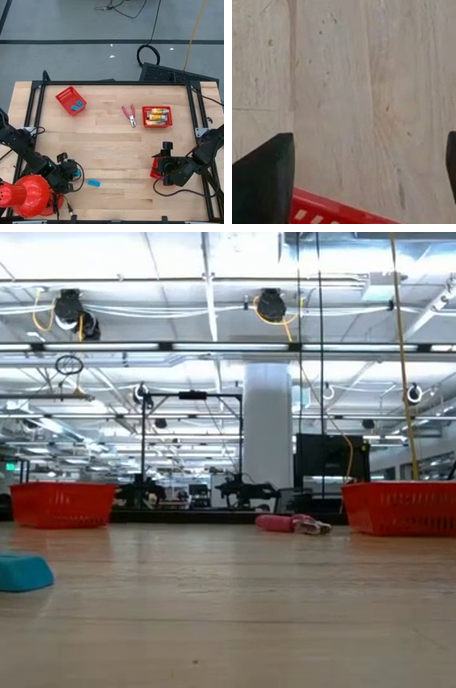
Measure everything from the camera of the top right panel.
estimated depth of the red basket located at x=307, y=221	0.164 metres.
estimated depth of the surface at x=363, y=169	0.214 metres.
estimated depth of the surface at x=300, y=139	0.211 metres.
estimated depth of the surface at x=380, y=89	0.232 metres.
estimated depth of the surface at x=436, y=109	0.237 metres.
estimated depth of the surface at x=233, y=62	0.216 metres.
